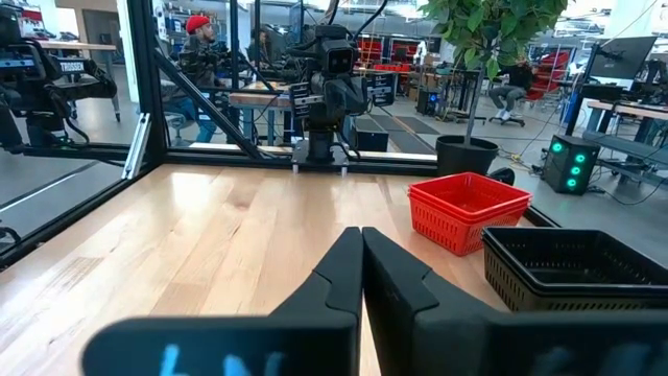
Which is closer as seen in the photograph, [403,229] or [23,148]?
[403,229]

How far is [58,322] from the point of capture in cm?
31.1

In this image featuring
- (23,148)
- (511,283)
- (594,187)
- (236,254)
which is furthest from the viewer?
(594,187)

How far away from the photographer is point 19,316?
31.3 cm

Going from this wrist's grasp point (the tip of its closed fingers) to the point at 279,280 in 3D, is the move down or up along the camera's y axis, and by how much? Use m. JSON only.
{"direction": "down", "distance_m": 0.087}

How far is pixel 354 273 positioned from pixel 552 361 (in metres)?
0.04

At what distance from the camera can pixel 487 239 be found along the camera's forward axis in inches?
15.31

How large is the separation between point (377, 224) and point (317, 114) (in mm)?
294

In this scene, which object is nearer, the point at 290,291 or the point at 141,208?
the point at 290,291

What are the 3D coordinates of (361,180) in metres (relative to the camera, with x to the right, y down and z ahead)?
(0.062, -0.018, 0.732)

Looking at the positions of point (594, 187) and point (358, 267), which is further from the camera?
point (594, 187)

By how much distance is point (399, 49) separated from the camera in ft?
14.39

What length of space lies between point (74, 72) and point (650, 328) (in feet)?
3.35

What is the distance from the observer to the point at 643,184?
351.4 cm

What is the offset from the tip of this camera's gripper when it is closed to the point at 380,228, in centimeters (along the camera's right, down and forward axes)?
(6.4, 4.3, 42.1)

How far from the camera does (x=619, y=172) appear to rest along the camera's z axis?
3304 mm

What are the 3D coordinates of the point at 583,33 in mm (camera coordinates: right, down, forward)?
(2959, -1815, 3960)

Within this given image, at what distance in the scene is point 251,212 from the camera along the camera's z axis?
553 mm

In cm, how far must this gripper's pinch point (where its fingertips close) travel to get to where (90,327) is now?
32.4

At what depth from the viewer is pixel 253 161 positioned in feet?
2.53

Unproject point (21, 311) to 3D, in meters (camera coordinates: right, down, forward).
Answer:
(-0.295, 0.117, 0.320)

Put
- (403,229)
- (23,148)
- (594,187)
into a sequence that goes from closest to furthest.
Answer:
1. (403,229)
2. (23,148)
3. (594,187)

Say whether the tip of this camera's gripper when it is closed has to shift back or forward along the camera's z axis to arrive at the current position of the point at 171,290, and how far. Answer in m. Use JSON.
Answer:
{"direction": "forward", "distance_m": 0.251}

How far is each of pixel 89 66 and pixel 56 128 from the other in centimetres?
23.6

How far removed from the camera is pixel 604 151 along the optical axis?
350.0 cm

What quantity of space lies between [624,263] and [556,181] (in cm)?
335.4

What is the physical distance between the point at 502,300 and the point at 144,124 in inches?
27.48
